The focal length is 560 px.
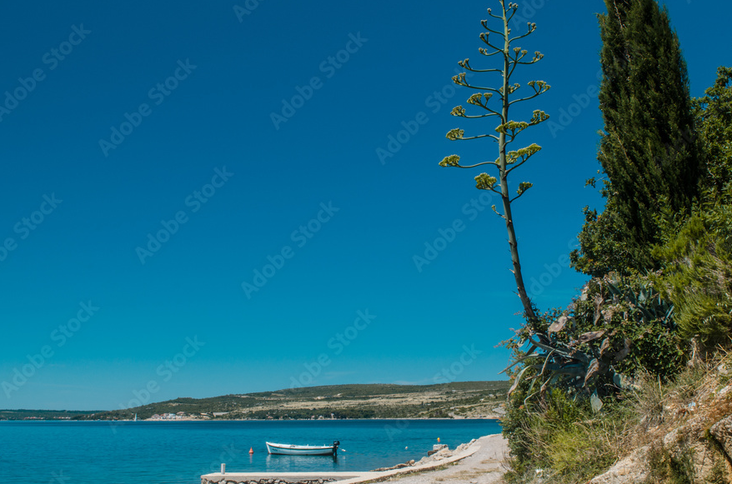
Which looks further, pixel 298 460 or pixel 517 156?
pixel 298 460

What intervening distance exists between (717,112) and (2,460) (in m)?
66.2

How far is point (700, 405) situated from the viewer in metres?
7.12

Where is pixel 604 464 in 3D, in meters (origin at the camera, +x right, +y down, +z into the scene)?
(3.54, 3.32, 8.25)

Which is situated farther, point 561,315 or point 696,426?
point 561,315

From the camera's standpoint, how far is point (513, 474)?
11205 mm

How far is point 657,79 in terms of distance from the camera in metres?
12.6

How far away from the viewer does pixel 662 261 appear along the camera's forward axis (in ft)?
36.7

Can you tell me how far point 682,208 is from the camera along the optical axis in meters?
11.3

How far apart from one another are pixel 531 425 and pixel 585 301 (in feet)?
8.45

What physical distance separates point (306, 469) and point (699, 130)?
35.2 m

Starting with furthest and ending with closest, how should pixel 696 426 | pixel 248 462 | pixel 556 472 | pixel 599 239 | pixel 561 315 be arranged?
pixel 248 462
pixel 599 239
pixel 561 315
pixel 556 472
pixel 696 426

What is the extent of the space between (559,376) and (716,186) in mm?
5738

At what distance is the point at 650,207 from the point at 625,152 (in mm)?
1478

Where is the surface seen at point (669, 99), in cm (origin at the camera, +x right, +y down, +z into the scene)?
(674, -317, 1239)

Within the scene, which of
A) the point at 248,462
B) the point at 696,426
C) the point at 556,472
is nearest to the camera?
the point at 696,426

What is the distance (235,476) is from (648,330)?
71.0 feet

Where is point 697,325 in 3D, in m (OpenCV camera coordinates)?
(5.13, 1.29, 8.59)

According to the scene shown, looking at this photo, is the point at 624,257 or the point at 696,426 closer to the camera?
the point at 696,426

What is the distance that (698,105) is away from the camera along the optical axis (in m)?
18.7

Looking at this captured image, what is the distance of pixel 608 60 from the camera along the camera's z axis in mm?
13867

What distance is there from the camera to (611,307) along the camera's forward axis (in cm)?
982

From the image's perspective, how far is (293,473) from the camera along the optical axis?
82.7 feet
